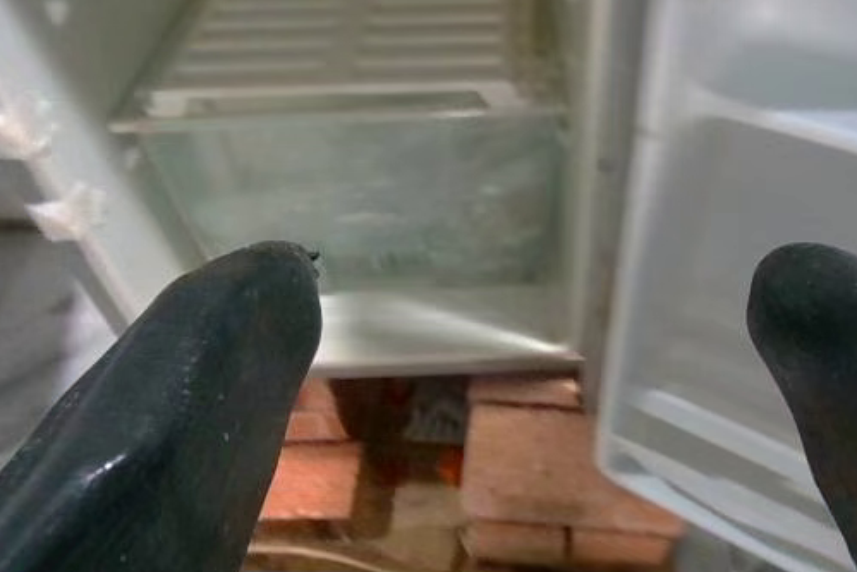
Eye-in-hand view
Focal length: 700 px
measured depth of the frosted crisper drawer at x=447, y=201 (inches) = 25
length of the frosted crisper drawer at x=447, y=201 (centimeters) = 35
